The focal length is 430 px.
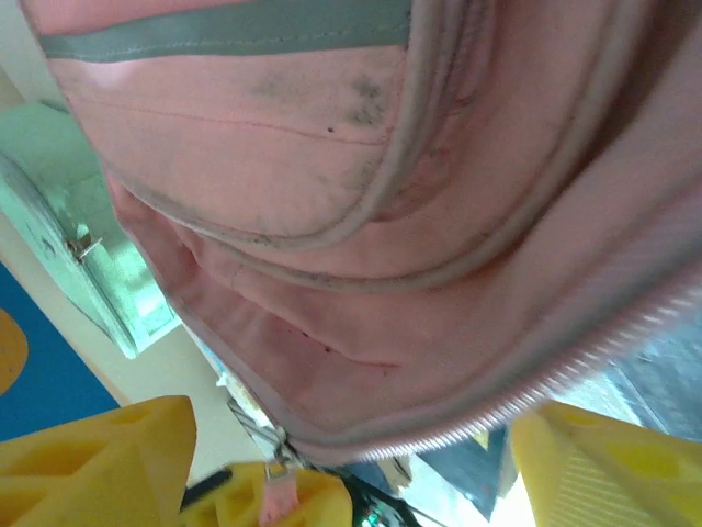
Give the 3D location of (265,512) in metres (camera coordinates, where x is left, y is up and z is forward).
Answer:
(0.026, -0.077, 0.132)

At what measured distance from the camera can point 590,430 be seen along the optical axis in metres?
0.074

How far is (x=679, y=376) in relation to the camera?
5.33 inches

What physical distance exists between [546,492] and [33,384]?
685mm

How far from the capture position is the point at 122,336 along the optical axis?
17.95 inches

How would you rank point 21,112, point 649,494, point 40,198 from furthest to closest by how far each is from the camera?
point 21,112 → point 40,198 → point 649,494

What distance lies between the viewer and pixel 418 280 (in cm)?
11.6

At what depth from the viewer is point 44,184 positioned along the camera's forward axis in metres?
0.359

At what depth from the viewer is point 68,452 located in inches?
2.86

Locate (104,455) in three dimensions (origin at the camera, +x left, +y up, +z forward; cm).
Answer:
(3.8, -3.0, 6.7)

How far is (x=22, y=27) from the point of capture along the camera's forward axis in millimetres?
390

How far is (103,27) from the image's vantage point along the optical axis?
151 millimetres

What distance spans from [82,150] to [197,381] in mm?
440

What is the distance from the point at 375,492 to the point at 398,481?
88 millimetres

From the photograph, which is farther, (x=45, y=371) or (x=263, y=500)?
(x=45, y=371)

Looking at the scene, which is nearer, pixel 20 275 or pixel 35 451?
pixel 35 451

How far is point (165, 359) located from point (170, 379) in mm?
34
